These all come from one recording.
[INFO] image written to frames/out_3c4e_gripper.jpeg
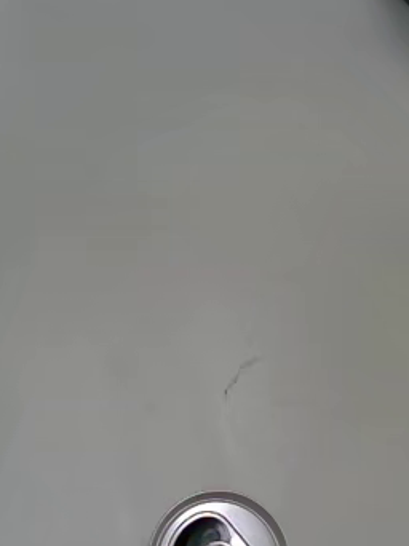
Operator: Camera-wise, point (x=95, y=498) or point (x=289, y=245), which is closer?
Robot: point (x=95, y=498)
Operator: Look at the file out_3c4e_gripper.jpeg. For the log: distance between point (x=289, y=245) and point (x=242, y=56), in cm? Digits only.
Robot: 15.6
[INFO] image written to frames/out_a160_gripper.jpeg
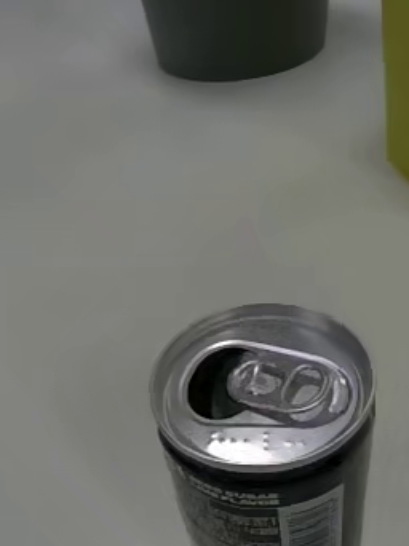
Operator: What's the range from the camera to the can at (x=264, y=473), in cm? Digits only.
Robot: 12.5
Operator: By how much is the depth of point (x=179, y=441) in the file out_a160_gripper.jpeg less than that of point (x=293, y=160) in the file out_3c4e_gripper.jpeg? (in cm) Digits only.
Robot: 29.6
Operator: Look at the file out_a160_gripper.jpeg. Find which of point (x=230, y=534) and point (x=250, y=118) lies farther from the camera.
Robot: point (x=250, y=118)
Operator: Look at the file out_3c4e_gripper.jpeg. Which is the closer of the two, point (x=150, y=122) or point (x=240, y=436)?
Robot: point (x=240, y=436)
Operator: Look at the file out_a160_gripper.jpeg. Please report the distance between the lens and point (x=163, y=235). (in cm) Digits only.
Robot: 38.3
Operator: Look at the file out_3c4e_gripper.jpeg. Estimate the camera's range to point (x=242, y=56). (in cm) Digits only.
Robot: 47.2
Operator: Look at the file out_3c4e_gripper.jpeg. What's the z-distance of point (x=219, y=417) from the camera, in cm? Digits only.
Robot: 33.7
